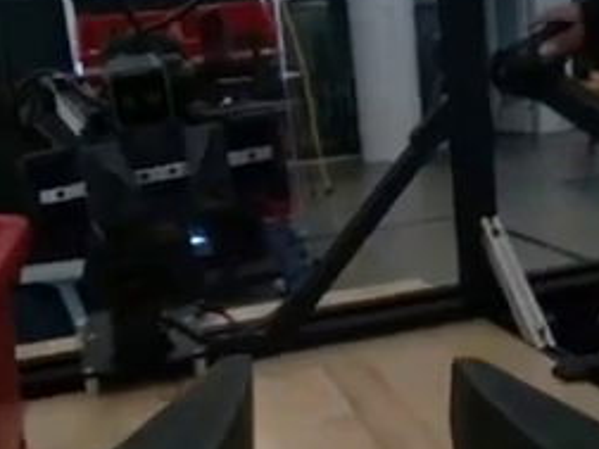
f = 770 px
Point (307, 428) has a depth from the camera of 0.612 m.
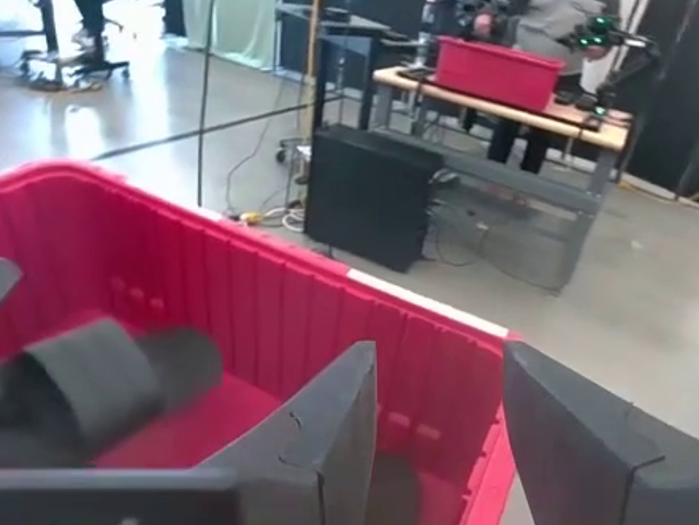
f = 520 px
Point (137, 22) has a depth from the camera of 5.325 m.
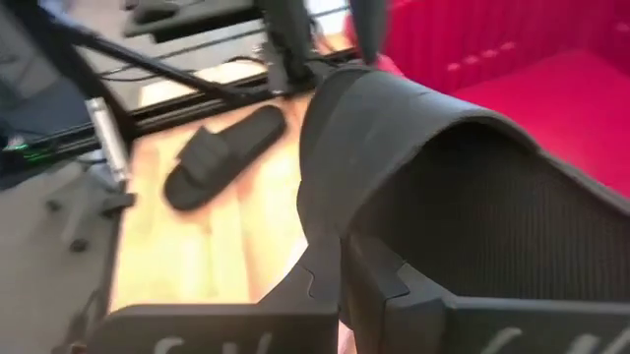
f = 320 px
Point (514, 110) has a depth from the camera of 0.513 m.
